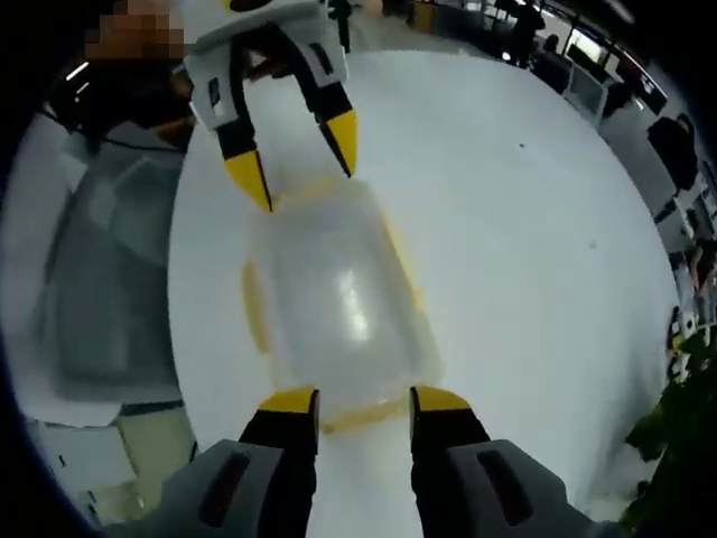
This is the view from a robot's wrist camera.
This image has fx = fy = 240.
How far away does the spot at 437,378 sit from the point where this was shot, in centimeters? 20.2cm.
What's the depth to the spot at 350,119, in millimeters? Around 126mm.
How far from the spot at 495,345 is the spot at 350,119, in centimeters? Estimated: 23.8cm.
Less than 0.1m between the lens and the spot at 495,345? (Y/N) N
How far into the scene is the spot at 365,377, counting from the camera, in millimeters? The spot at 365,377 sits about 204mm away.
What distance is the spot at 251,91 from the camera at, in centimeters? Somewhere near 38.5cm.
